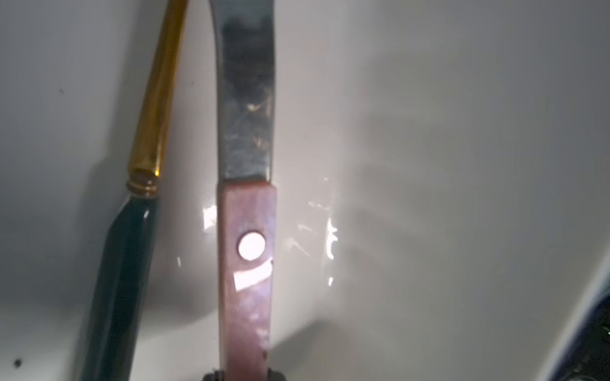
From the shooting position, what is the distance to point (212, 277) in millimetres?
102

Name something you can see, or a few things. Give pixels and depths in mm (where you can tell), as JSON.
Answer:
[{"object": "gold spoon", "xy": [161, 63], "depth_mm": 68}, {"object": "storage box", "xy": [456, 120]}]

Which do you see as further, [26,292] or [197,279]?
[197,279]

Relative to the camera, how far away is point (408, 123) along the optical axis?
111 mm

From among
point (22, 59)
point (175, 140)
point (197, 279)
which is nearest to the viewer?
point (22, 59)

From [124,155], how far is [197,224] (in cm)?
2.9

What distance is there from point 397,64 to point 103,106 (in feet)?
0.28

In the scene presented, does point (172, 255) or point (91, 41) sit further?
point (172, 255)

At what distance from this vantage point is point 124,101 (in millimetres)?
68

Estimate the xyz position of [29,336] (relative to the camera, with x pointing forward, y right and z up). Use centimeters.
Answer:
(7.5, -7.8, -3.9)

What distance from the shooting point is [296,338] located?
137 millimetres

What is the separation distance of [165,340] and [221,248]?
5.9 cm

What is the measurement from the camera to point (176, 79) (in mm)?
72

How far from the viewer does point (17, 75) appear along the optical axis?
0.178 ft

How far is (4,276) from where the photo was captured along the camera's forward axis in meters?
0.07

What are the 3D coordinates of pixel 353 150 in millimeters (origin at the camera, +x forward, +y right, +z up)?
(108, 15, 12)

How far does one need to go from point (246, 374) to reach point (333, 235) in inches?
2.27

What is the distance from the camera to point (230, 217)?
0.212 ft
